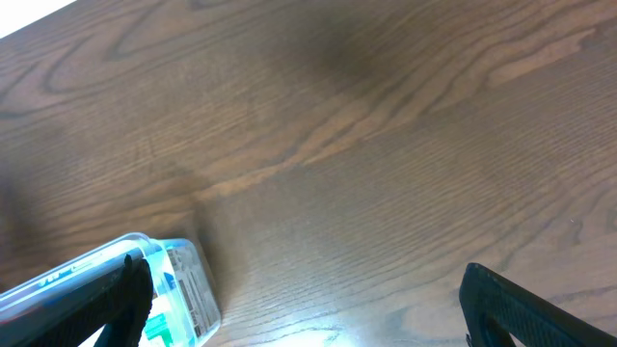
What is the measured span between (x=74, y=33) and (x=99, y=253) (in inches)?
13.44

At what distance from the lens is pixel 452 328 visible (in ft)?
1.037

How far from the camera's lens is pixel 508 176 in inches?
12.77

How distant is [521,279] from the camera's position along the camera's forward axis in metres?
0.311

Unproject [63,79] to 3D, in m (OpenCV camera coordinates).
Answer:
(-0.335, -0.128, 0.428)

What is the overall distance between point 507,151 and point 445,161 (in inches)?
2.49

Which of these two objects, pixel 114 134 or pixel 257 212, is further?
pixel 114 134

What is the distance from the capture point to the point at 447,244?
12.84 inches

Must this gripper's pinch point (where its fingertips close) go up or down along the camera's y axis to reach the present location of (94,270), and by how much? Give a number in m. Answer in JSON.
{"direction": "down", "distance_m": 0.052}

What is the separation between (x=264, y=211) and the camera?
1.185 feet

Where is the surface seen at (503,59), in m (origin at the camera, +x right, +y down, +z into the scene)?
(0.217, -0.124, 0.340)

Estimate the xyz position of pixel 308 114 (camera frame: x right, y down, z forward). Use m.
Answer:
(0.003, -0.068, 0.367)

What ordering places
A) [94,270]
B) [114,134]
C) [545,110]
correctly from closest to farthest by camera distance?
[94,270] → [545,110] → [114,134]

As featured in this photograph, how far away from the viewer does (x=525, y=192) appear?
1.050ft

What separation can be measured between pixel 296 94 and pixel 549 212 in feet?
0.971

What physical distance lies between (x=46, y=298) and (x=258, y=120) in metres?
0.264

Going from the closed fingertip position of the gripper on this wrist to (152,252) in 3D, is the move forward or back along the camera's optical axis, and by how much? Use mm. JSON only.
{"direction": "forward", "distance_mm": 187}

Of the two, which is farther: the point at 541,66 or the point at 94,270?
the point at 541,66

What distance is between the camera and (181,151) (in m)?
0.387

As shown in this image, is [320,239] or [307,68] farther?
[307,68]

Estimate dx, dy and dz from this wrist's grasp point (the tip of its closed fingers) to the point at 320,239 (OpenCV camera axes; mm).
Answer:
(17, 40, 253)

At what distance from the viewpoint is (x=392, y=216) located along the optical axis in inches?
13.32

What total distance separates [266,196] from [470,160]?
0.227 meters

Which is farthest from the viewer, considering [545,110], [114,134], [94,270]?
[114,134]

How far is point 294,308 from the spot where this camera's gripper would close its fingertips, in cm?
27.4

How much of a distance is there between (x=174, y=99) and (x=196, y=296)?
24.0cm

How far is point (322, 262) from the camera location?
344 mm
